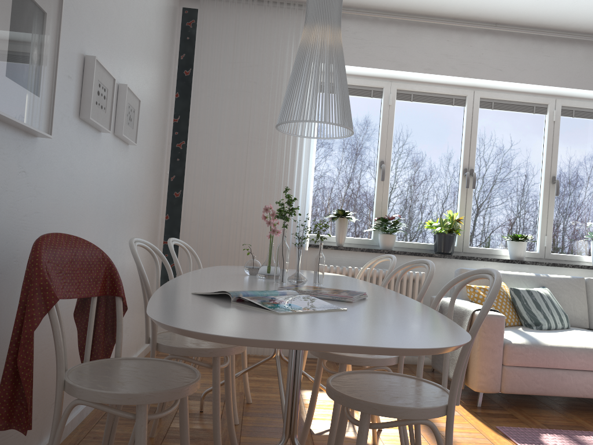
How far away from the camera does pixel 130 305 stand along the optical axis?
3.35 meters

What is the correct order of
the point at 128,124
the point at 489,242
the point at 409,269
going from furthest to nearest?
the point at 489,242 → the point at 128,124 → the point at 409,269

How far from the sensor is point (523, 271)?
173 inches

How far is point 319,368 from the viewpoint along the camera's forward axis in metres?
2.34

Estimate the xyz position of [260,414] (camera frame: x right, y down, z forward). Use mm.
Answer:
(-198, 995, 2802)

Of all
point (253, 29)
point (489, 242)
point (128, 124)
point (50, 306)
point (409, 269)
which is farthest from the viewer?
point (489, 242)

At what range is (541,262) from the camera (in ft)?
14.3

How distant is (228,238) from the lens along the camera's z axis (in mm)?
4154

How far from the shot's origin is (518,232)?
4.65 metres

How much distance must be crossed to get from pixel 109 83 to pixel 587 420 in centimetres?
332

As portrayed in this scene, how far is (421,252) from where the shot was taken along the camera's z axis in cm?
429

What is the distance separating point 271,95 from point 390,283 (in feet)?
5.88

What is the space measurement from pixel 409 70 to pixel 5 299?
11.9ft

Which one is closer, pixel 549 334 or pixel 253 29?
pixel 549 334

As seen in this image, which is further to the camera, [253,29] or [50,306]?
[253,29]

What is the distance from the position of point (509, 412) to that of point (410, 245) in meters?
1.72

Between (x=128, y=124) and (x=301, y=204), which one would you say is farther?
(x=301, y=204)

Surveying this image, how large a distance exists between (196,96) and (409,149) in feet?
6.23

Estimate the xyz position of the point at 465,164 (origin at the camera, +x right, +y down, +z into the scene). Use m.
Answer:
(1.50, -0.60, 4.58)

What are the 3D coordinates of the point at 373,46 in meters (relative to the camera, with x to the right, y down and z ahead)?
(0.64, -1.56, 4.31)

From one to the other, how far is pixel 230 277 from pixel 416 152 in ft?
9.23

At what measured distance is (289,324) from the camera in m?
1.16

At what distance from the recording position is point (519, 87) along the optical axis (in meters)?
4.52
